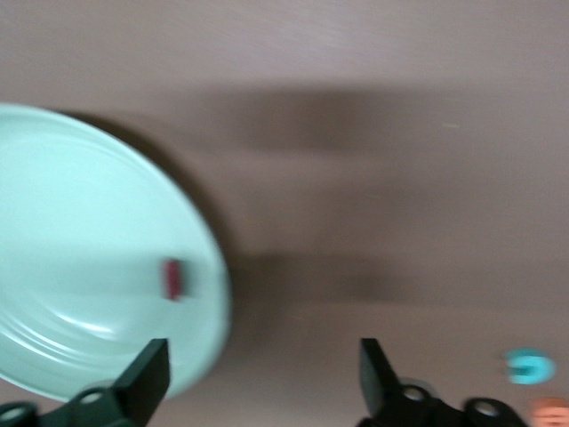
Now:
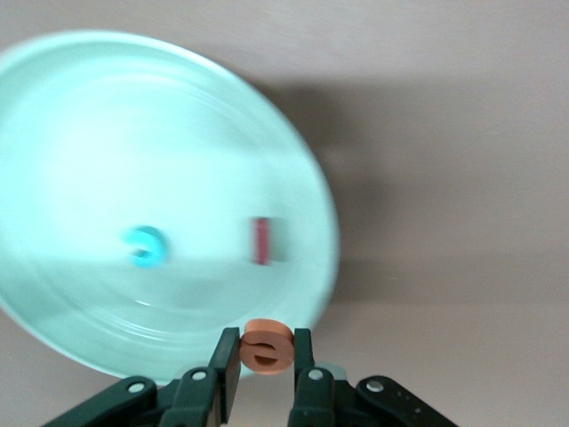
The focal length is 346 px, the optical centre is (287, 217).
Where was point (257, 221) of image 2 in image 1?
[165, 262]
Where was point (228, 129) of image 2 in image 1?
[134, 182]
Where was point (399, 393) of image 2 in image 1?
on the gripper
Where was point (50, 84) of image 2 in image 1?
out of view
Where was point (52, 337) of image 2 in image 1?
out of view
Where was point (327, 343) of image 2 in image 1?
[239, 373]
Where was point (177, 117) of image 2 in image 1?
[91, 168]
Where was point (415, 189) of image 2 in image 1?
[310, 241]
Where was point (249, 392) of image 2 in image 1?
[170, 413]
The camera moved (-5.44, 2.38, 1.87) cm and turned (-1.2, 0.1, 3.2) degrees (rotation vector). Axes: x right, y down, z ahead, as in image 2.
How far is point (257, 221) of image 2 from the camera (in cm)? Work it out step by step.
Same point in image 1: (165, 262)
Lens distortion: small
Without the rotation = (165, 262) rotated by (1.2, -0.1, -3.2) degrees = (167, 261)
Parallax in x = 167 - 257 = -90 px
Pixels from centre = 167 - 287 = -120 px
Depth = (focal length * move right - pixels from centre * move ahead) / parallax = (346 * (-5.44) - (-120) * 1.87) / (-90) = (-1882.24 - (-224.4)) / (-90) = -1657.84 / (-90) = 18.4 cm
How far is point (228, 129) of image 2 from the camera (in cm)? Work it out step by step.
Same point in image 1: (134, 182)
Lens distortion: small
Without the rotation = (134, 182) rotated by (1.2, -0.1, -3.2) degrees = (131, 183)
Parallax in x = 131 - 228 = -97 px
Pixels from centre = 131 - 287 = -156 px
Depth = (focal length * move right - pixels from centre * move ahead) / parallax = (346 * (-5.44) - (-156) * 1.87) / (-97) = (-1882.24 - (-291.72)) / (-97) = -1590.52 / (-97) = 16.4 cm
